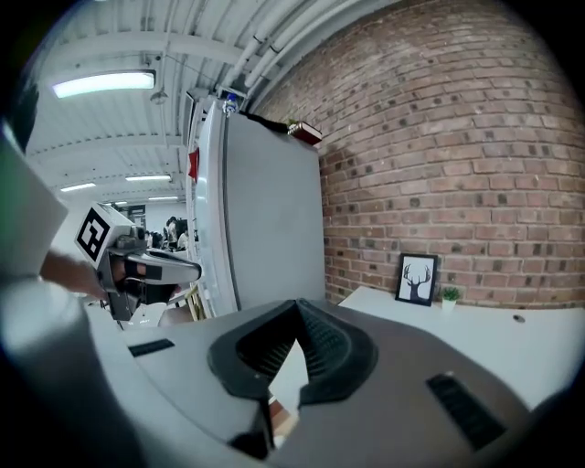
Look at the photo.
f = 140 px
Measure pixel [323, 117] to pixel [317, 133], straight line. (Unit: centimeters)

25.7

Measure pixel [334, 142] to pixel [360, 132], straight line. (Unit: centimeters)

16.0

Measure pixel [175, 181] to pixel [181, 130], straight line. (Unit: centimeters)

215.0

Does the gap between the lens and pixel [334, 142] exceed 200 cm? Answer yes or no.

no

